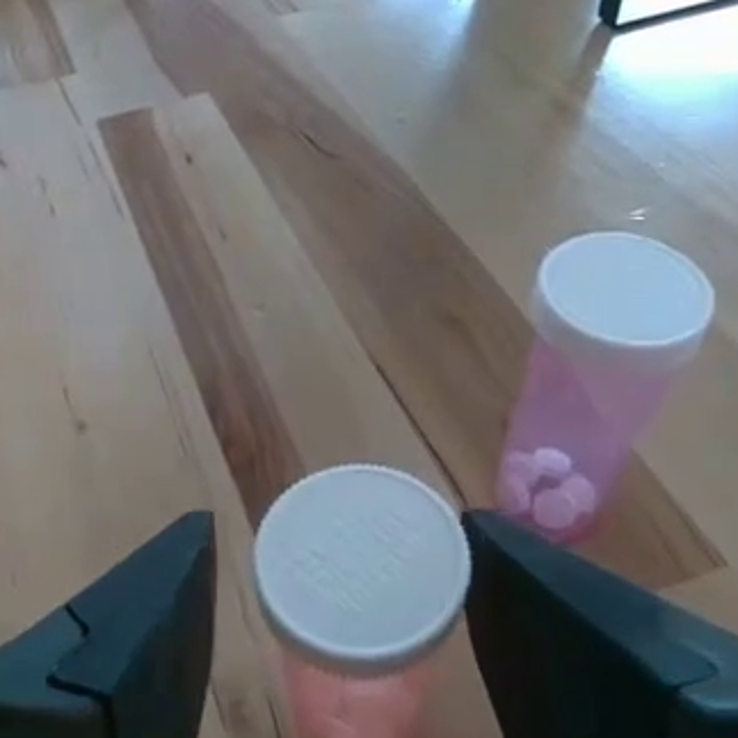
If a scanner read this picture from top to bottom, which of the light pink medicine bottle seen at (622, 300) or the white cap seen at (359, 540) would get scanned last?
the white cap
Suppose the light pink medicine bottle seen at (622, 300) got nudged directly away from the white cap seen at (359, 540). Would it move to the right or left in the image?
right
